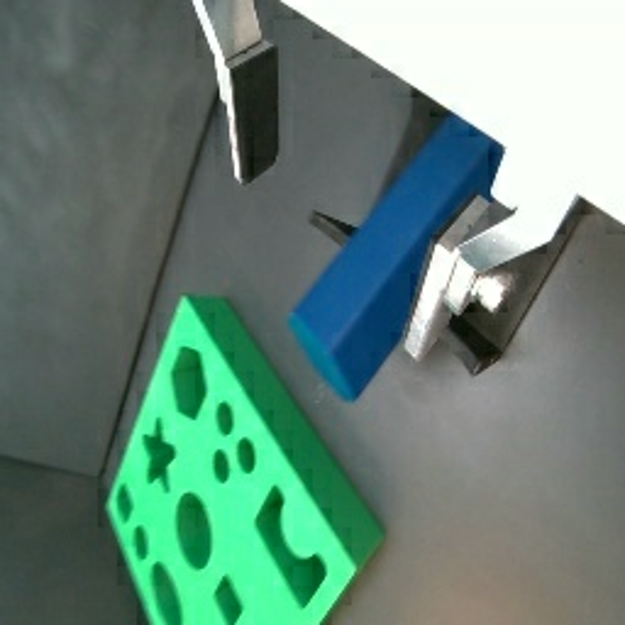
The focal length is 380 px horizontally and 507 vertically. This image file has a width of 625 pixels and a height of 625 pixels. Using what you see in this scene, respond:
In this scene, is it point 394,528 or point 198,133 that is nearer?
point 394,528

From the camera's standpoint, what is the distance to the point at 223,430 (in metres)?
0.331

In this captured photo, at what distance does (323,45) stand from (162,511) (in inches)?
14.15

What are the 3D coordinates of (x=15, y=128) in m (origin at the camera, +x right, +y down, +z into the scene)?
(-0.291, -0.141, 0.381)

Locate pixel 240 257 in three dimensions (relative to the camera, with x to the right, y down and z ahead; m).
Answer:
(-0.064, -0.043, 0.383)

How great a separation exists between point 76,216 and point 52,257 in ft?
0.161

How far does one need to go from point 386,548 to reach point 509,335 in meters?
0.151

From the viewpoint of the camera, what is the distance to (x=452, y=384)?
0.870 ft

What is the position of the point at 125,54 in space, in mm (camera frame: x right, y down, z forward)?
(-175, -191, 371)

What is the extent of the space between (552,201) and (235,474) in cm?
28.4

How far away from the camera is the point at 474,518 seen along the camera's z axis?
0.843 feet

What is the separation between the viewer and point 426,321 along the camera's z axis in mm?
124

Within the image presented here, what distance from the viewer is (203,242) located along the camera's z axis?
41.5cm

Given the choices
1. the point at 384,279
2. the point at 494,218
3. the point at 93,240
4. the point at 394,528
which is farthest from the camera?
the point at 93,240

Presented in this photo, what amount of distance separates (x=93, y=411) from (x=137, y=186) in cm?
23.9

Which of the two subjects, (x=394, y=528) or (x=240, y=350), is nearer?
(x=394, y=528)

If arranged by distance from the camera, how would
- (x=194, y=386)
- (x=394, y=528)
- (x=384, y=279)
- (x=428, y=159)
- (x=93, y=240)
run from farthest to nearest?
(x=93, y=240)
(x=194, y=386)
(x=394, y=528)
(x=428, y=159)
(x=384, y=279)

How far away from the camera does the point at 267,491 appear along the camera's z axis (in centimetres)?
29.7

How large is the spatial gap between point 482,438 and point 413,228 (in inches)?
5.23

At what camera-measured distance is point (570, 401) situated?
0.226 metres

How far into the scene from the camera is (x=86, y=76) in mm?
373

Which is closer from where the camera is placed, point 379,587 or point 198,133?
point 379,587

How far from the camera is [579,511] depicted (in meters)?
0.223
